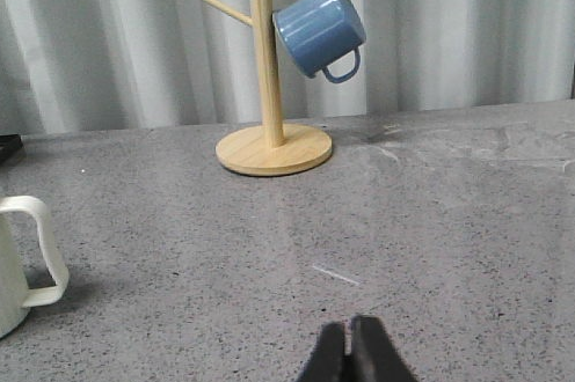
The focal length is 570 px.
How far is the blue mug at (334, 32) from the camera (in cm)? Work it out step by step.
Actual size: about 8.0 cm
Edge pixels: (291, 57), (359, 19)
Size in pixels = sqrt((359 - 291)^2 + (57 - 19)^2) = 78 px
Depth = focal length * actual size / size in pixels = 570 * 8.0 / 78 = 58.5 cm
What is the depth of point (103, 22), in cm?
72.6
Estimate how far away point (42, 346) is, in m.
0.363
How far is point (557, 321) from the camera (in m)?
0.354
